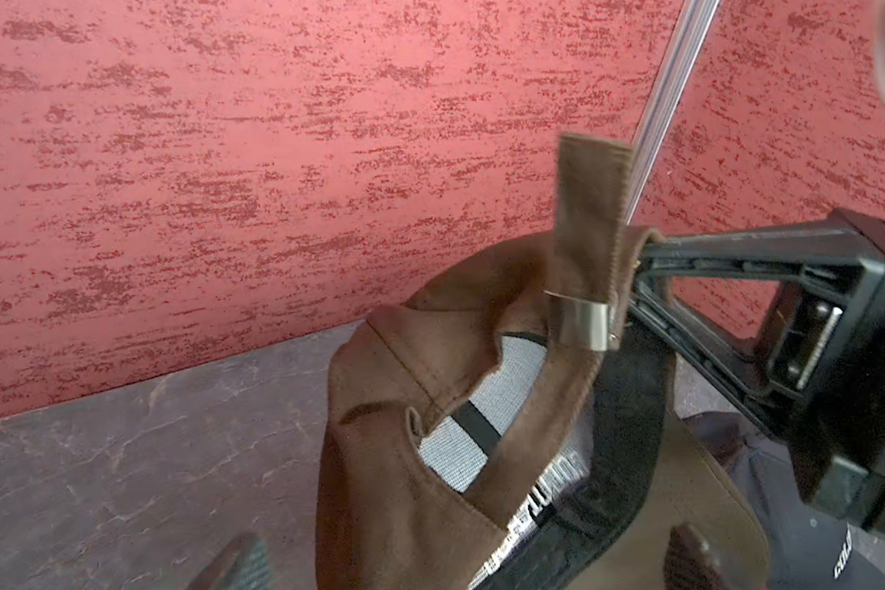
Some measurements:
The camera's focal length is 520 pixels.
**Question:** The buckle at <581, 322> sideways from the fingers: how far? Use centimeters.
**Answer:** Right 3.4 centimeters

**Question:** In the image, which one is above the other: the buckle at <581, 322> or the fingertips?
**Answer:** The buckle at <581, 322>

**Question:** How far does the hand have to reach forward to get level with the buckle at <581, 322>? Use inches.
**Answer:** Around 2.7 inches

